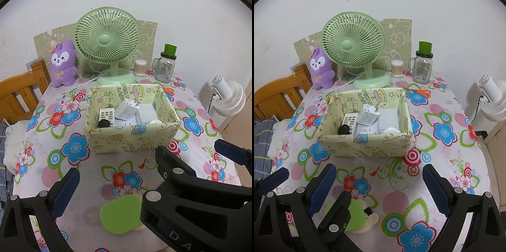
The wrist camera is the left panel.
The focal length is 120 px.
What's the depth of the yellow cartoon-print box @ 133,138 in this frame (millimetres)?
around 241 mm

What's the depth of the white plug charger @ 127,110 in this frame (millimetres)?
around 316 mm

What's the depth of the green desk fan @ 107,43 in this frame (millimetres)?
around 293 mm

What's the depth of the white keypad remote @ 106,114 in this frame (millimetres)?
around 333 mm

What's the depth of the cotton swab tub @ 140,67 in this frame (millimetres)?
around 514 mm

What's the depth of the spot at pixel 39,149 in this frame (millimetres)?
around 281 mm

Is the purple plush @ 63,64 less than 740 mm away from where the picture was taken? Write 1 for yes and 0 for no.
1

the depth at the spot at pixel 75,64 (millimetres)?
around 516 mm

